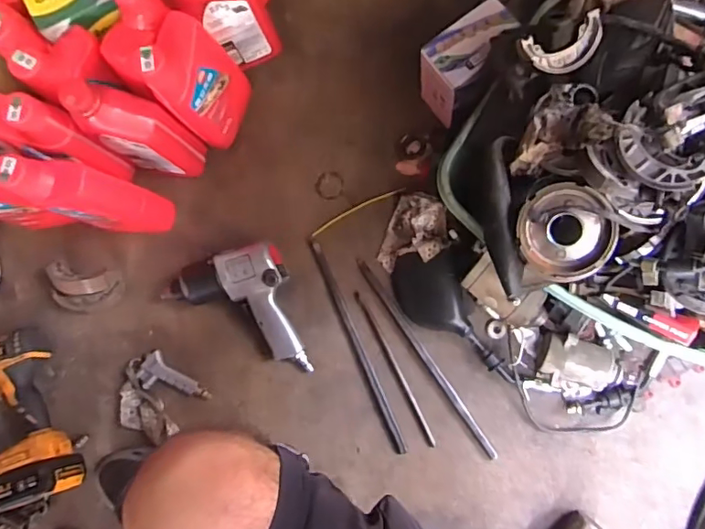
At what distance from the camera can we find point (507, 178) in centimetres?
56.9

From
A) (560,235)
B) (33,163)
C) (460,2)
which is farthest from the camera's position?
(460,2)

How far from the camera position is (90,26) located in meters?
0.726

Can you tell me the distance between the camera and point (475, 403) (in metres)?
0.771

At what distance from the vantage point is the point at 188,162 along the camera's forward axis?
0.822m

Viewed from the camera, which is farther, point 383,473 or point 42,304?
point 42,304

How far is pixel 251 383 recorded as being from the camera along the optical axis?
2.683 ft

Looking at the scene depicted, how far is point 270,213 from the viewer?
0.864m

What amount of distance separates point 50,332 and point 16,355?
0.061m

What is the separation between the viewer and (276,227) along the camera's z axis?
856 millimetres

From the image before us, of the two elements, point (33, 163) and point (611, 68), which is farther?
point (33, 163)

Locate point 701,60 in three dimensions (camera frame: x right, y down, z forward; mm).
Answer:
(355, -207, 512)

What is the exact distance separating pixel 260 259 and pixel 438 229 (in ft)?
0.870

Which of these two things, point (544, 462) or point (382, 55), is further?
point (382, 55)

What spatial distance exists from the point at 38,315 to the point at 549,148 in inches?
31.32

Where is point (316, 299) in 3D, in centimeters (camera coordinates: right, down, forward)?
(-5.4, 5.4, 82.0)

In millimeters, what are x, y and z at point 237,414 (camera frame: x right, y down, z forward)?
(-173, 226, 811)

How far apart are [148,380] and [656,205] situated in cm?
72.7

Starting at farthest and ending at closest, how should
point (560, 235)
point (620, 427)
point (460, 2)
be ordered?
point (460, 2) > point (620, 427) > point (560, 235)

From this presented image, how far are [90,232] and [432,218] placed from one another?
539mm

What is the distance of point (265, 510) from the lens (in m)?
0.345

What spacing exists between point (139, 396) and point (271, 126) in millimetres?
468

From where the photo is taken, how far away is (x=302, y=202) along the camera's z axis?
0.853 metres
